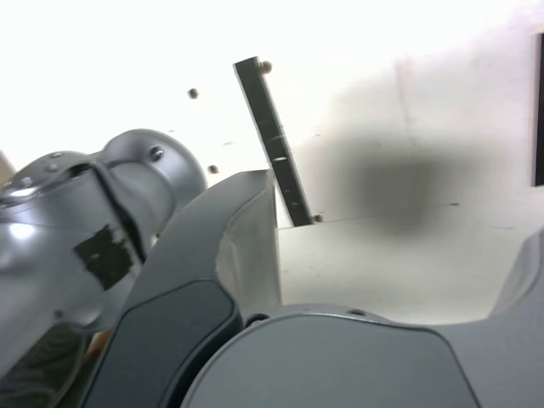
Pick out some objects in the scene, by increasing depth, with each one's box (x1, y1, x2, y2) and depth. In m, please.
- black rectangular object: [74, 225, 133, 291]; 0.219 m
- black metal bar: [534, 34, 544, 186]; 0.235 m
- black metal bar: [235, 57, 313, 227]; 0.257 m

